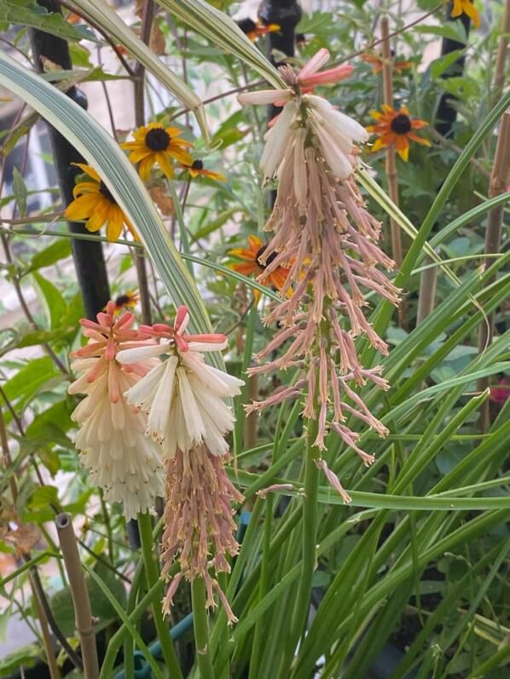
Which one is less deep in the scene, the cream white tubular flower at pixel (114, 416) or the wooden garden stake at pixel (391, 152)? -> the cream white tubular flower
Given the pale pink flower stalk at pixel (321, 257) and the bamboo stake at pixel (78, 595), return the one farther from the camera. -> the bamboo stake
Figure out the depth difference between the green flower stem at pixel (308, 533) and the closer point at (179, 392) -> 110 mm
